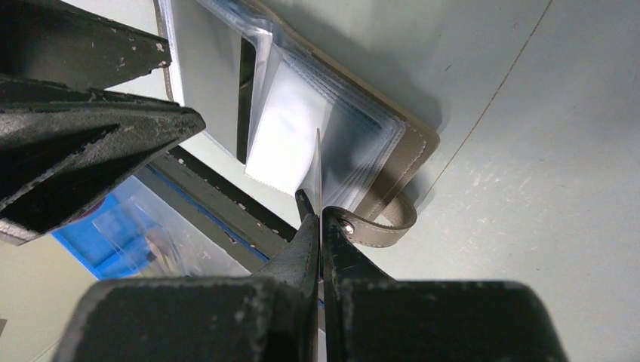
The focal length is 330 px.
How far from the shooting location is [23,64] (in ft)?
0.474

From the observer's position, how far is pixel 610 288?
11.4cm

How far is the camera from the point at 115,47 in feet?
0.513

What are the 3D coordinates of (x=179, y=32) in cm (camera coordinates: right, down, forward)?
(-7.6, -8.0, 17.1)

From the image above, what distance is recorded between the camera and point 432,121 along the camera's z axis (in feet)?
0.382

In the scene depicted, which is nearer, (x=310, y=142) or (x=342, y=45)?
(x=342, y=45)

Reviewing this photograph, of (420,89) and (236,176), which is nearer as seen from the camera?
(420,89)

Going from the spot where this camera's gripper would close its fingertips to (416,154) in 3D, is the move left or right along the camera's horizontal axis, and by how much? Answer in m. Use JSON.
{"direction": "right", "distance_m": 0.036}

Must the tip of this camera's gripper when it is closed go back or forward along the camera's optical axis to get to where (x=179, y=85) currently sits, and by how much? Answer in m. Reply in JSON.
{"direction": "forward", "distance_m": 0.054}

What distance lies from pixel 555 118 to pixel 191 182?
0.945 ft

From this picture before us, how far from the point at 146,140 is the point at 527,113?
0.470ft

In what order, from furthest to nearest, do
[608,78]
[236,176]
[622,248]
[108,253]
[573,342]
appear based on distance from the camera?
[108,253]
[236,176]
[573,342]
[622,248]
[608,78]

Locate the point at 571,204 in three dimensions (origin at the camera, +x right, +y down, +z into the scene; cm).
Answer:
(8.1, 0.7, 10.4)

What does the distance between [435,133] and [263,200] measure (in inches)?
6.07

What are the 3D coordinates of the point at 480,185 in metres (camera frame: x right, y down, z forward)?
(0.059, 0.001, 0.121)

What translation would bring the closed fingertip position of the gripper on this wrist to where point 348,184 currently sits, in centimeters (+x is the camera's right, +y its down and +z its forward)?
(1.2, -1.6, -0.3)

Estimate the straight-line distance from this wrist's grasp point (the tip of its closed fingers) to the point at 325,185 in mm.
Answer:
17

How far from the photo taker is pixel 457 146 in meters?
0.117

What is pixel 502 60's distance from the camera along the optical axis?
0.092 m

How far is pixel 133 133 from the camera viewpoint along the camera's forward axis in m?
0.132

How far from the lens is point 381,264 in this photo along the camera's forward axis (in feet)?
0.638

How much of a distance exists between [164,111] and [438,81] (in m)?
0.107

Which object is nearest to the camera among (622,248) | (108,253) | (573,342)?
(622,248)

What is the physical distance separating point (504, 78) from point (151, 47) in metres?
0.162

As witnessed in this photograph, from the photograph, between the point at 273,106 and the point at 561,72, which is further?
the point at 273,106

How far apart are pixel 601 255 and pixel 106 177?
0.192 meters

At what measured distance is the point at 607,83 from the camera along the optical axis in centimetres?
8.1
